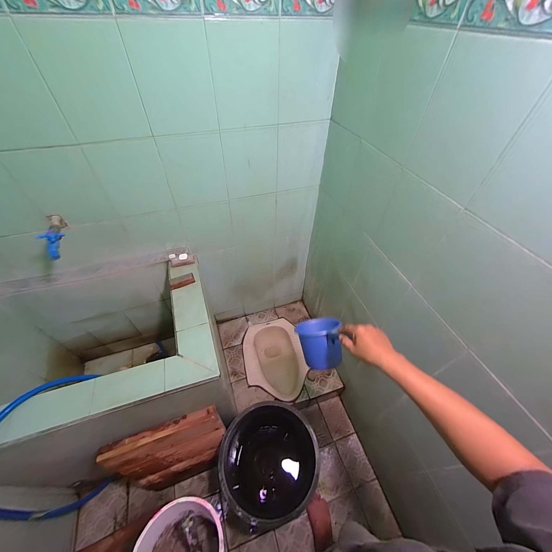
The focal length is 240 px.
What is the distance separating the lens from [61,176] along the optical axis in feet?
2.386

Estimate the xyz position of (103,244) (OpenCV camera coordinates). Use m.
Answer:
(-0.648, -0.120, 0.915)

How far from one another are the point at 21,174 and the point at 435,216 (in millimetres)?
1139

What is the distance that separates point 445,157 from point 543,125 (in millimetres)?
166

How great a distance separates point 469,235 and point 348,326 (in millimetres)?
322

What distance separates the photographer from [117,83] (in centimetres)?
65.0

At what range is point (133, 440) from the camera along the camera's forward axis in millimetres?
881

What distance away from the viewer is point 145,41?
0.615 m

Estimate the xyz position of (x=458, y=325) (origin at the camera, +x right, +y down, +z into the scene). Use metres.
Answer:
(0.441, 0.120, 0.591)

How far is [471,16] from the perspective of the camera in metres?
0.433

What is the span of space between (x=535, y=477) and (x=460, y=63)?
0.684m

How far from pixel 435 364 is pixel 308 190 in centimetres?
80.4

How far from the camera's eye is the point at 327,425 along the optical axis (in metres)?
1.417

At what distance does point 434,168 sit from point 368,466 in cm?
146.1

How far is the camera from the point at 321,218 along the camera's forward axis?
1.162m

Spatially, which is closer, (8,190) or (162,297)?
(8,190)

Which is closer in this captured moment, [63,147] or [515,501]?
[515,501]

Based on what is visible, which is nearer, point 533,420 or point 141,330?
point 533,420

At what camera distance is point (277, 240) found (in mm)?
1232

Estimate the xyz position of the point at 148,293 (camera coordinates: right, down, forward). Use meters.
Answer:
(-0.641, 0.090, 1.226)

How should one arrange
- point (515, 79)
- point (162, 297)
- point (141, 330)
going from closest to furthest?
point (515, 79) → point (162, 297) → point (141, 330)

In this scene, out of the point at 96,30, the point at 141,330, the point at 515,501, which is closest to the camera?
the point at 515,501

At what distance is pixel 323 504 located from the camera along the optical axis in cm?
119.4
